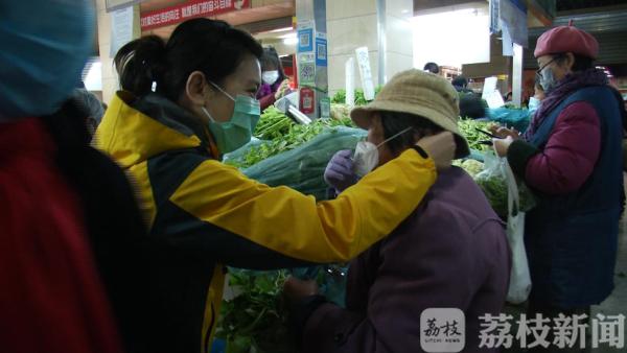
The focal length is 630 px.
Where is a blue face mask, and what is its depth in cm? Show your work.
Pixel: (236, 123)
Endpoints: (219, 150), (250, 97)
Span in pixels = √((250 - 219)² + (150 - 97)²) = 61 px
Physical span ≈ 13.4 cm
Distance = focal length × physical span / span in pixels = 630 × 13.4 / 61 = 138.4 cm
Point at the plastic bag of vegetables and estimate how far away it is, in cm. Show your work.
Pixel: (306, 162)
Endpoints: (258, 181), (366, 133)
Span in pixels = √((366 - 258)² + (181 - 133)²) = 118 px
Physical span ≈ 30.1 cm
Distance = focal length × physical span / span in pixels = 630 × 30.1 / 118 = 160.7 cm
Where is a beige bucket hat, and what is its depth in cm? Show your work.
Pixel: (418, 102)
Endpoints: (353, 109), (459, 112)
Span in pixels = √((459 - 353)² + (112 - 109)²) = 106 px
Physical span ≈ 22.4 cm
Distance = focal length × physical span / span in pixels = 630 × 22.4 / 106 = 133.1 cm
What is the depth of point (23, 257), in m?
0.80
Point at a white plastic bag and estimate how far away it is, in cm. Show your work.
Pixel: (516, 242)
Endpoints: (506, 161), (520, 302)
Span in pixels = √((520 - 506)² + (302 - 161)²) = 142 px
Physical span ≈ 39.7 cm
Distance = focal length × physical span / span in pixels = 630 × 39.7 / 142 = 176.1 cm
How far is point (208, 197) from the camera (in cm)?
107.6
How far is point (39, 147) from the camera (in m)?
0.84
